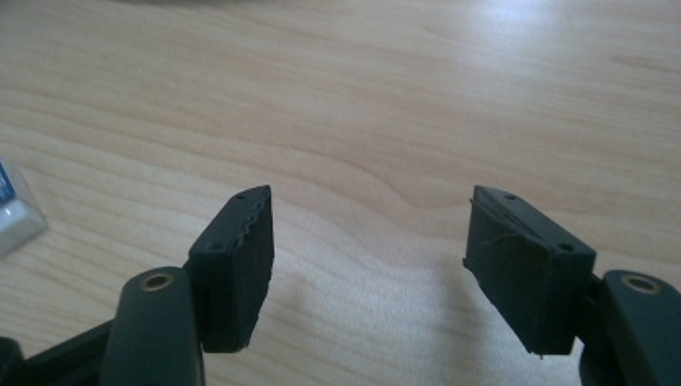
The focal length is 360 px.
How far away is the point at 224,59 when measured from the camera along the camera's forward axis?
0.610ft

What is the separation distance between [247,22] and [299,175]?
116 millimetres

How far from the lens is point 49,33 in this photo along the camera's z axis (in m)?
0.212

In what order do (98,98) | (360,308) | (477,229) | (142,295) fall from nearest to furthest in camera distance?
(142,295) < (477,229) < (360,308) < (98,98)

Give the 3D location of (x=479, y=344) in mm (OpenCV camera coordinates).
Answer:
(42, 46, 107)

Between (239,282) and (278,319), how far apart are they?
5.1 cm

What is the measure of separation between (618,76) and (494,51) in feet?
0.182

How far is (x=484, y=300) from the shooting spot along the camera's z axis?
11.4 centimetres

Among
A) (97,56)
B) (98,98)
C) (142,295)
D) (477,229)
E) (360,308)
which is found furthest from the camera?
(97,56)

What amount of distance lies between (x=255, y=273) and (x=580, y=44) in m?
0.190

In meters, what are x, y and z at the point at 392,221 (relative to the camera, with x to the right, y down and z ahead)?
(0.019, 0.010, 0.130)

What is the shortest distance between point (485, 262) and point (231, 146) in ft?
0.369

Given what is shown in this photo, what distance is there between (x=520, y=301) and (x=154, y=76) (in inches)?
7.54

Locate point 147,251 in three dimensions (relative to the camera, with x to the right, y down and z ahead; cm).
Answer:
(-7.1, 2.1, 13.0)

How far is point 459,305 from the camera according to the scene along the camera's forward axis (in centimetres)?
11.3

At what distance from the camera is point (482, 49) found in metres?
0.176

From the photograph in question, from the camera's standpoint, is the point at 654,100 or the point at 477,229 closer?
the point at 477,229

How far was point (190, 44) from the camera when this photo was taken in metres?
0.195

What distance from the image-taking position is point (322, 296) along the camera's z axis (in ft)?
0.385

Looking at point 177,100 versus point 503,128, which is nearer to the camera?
point 503,128

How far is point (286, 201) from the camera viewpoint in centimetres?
13.7

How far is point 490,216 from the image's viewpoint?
8.4 centimetres

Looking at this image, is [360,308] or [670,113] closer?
[360,308]
